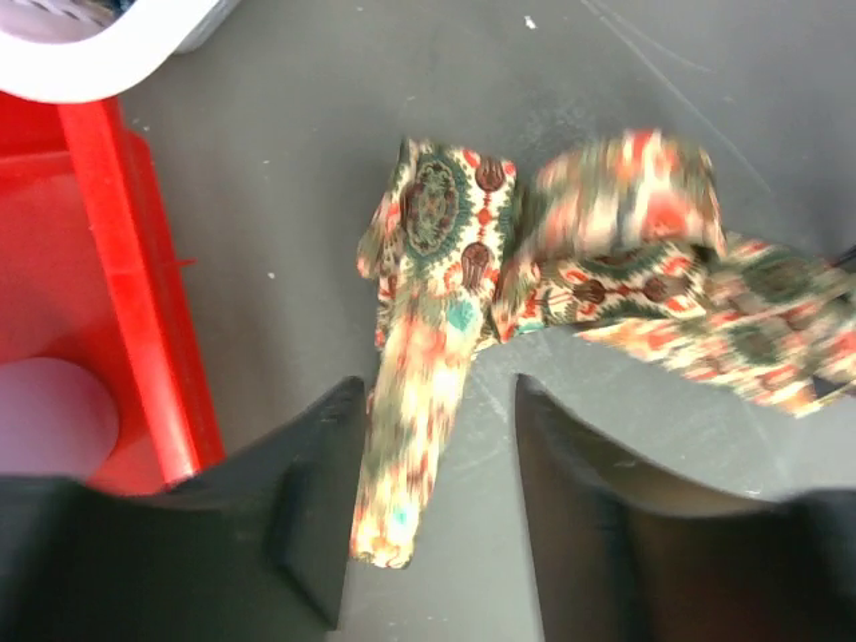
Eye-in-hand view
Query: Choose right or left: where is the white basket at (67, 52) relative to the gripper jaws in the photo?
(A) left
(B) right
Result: (A) left
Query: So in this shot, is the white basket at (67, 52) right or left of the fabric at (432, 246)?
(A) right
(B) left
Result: (B) left
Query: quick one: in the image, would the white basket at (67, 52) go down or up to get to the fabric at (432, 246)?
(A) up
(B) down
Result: (B) down
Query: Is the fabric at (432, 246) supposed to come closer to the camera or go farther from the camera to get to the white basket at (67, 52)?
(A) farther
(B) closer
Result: (B) closer
